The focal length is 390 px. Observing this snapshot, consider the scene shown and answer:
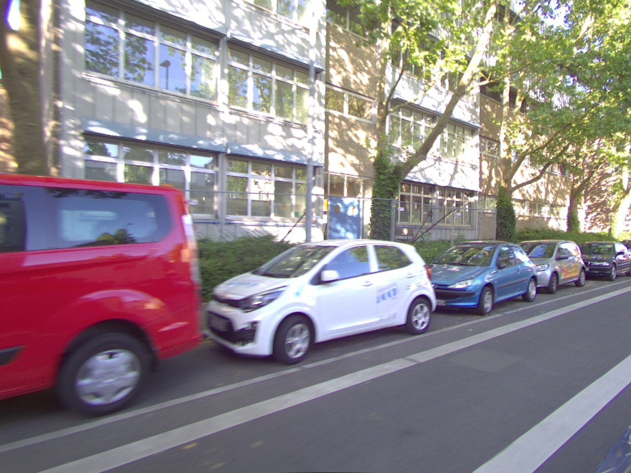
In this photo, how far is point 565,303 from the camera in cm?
872

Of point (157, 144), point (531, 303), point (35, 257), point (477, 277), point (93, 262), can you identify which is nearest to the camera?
point (35, 257)

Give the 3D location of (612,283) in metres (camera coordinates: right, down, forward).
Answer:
(9.53, 1.45, 12.28)

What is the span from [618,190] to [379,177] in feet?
122

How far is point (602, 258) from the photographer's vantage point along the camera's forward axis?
13.9 m

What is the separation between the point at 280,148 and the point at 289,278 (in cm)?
1069

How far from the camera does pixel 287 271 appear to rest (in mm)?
5344

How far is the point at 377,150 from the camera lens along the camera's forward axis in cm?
1342

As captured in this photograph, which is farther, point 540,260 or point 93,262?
point 540,260

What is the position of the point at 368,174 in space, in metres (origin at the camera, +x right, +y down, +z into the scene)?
(2.57, -2.88, 18.81)

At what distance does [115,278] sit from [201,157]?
1049 cm

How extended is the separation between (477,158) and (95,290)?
24413 mm

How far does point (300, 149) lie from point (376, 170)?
343 cm

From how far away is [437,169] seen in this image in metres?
21.4

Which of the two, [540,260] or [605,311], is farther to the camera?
[540,260]

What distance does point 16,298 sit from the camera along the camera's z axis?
9.92 ft

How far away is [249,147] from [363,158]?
6.68 m

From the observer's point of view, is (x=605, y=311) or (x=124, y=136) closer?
(x=605, y=311)

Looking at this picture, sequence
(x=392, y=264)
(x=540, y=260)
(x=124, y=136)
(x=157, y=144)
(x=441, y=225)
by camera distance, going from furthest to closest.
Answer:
(x=441, y=225)
(x=157, y=144)
(x=124, y=136)
(x=540, y=260)
(x=392, y=264)

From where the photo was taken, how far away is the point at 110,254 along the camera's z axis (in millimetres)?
3530

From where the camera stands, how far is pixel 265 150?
46.6 ft

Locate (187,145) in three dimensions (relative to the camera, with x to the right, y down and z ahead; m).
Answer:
(-4.01, -2.78, 12.47)

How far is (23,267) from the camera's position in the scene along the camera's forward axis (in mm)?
3065
